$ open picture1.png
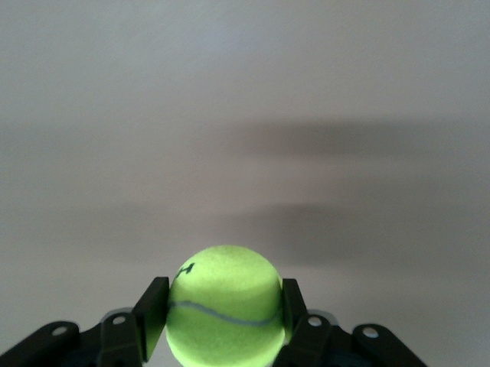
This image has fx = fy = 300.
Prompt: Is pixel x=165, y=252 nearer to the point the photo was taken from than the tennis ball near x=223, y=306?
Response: No

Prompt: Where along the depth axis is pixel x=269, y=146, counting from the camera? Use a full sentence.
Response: From the viewpoint of this photo, pixel x=269, y=146 is 25.4 centimetres away.

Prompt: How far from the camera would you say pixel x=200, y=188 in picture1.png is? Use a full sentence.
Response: Pixel x=200, y=188 in picture1.png is at a depth of 27.2 centimetres.

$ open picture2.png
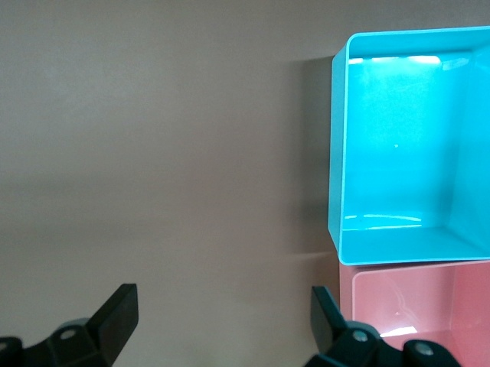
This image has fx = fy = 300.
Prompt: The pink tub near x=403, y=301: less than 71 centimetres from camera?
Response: Yes

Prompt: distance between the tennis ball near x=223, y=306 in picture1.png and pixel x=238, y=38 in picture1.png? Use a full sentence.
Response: In the real scene, the tennis ball near x=223, y=306 in picture1.png and pixel x=238, y=38 in picture1.png are separated by 19.2 centimetres, point to point.

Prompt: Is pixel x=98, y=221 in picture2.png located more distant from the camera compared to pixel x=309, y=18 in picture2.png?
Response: Yes

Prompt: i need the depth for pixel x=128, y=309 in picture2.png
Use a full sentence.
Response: The camera sees pixel x=128, y=309 in picture2.png at a depth of 14.0 centimetres.

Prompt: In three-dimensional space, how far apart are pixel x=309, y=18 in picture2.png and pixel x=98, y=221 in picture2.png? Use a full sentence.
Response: The Euclidean distance from pixel x=309, y=18 in picture2.png to pixel x=98, y=221 in picture2.png measures 47.8 centimetres.

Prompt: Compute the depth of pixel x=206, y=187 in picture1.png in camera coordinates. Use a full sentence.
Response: From the look of it, pixel x=206, y=187 in picture1.png is 27.0 centimetres from the camera.

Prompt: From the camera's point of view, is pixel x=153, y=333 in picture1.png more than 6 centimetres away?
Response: Yes

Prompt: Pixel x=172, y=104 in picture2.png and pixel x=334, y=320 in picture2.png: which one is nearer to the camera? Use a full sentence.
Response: Measured from the camera, the closer of pixel x=172, y=104 in picture2.png and pixel x=334, y=320 in picture2.png is pixel x=334, y=320 in picture2.png.

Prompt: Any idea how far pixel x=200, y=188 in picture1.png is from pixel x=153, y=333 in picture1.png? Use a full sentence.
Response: Pixel x=153, y=333 in picture1.png lies at a distance from pixel x=200, y=188 in picture1.png of about 15.5 centimetres.

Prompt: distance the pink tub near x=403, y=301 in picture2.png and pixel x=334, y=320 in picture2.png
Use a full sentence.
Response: The direct distance between the pink tub near x=403, y=301 in picture2.png and pixel x=334, y=320 in picture2.png works out to 55.0 centimetres.

